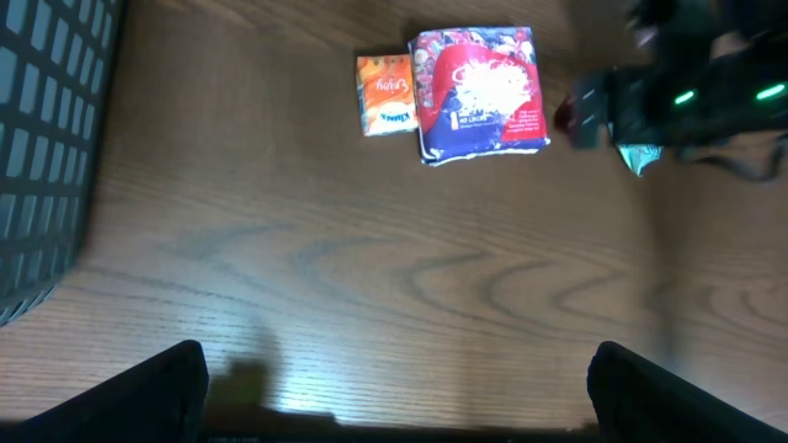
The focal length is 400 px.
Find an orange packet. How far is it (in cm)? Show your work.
Position in the image: (384, 73)
Edge pixels: (381, 57), (391, 134)
Apparent size = √((391 − 381)² + (134 − 57)²) = 78 px
True size ≈ 7.6 cm
Depth = focal length × true size / apparent size = 400 × 7.6 / 78 = 39.0 cm
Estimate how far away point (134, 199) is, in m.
0.366
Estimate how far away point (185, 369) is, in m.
0.087
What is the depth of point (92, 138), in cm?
34.1
